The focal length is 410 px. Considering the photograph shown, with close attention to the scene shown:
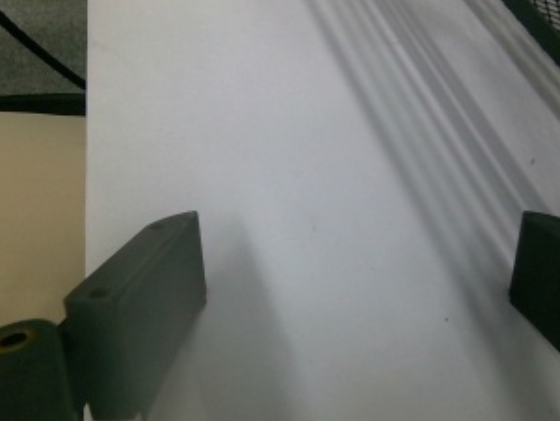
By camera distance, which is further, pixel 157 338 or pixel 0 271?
pixel 0 271

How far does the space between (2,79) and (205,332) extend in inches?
52.49

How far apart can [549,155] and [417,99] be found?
0.146ft

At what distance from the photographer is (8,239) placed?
20.5cm

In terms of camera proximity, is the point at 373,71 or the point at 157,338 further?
the point at 373,71

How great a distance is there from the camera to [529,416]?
0.273 ft

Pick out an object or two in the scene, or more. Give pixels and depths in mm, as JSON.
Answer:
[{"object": "white table", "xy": [320, 174], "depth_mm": 119}]

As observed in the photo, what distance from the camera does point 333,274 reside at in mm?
104

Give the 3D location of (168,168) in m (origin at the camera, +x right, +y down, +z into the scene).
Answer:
(-0.033, -0.013, 0.126)

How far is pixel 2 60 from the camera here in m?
1.19

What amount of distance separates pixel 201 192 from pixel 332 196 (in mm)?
38

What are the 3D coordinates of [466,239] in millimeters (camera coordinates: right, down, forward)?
(51, 8, 105)

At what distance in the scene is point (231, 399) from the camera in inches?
3.63

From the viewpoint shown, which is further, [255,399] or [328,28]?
[328,28]

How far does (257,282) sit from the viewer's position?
105 mm

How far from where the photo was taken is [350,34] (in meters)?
0.15

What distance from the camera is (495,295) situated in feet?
0.32

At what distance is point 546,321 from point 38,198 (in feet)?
0.73
